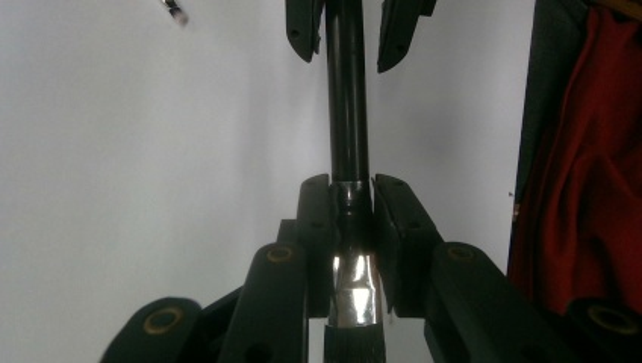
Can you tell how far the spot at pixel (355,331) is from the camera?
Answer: 8.5cm
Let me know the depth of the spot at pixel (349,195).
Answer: 8.8cm
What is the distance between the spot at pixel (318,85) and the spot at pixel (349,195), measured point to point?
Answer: 8.9cm
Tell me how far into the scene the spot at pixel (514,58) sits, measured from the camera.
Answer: 17.0cm
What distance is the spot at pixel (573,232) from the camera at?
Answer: 19.6cm
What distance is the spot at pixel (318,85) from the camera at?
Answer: 16.0cm
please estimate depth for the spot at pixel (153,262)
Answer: 14.2cm
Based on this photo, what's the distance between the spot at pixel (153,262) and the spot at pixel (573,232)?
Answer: 23.1cm
